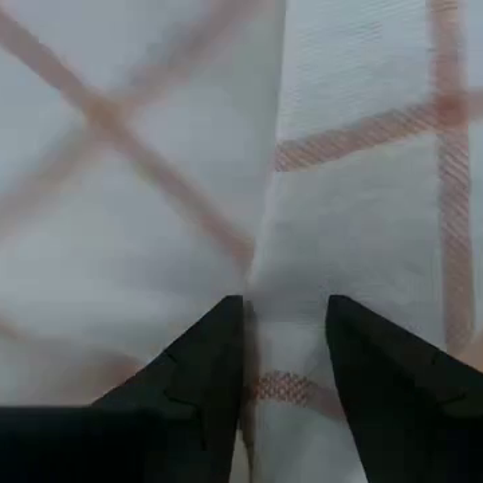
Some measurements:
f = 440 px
Determine the vertical component, in the gripper camera image, of the cloth at <112, 161>'s offset from the gripper's pointing line.
Up: 0.038 m

How far past the fingertips, in the pointing direction, is the cloth at <112, 161>?
0.008 m

Looking at the image, does the cloth at <112, 161> sit to the right of the end effector? (yes/no)
No

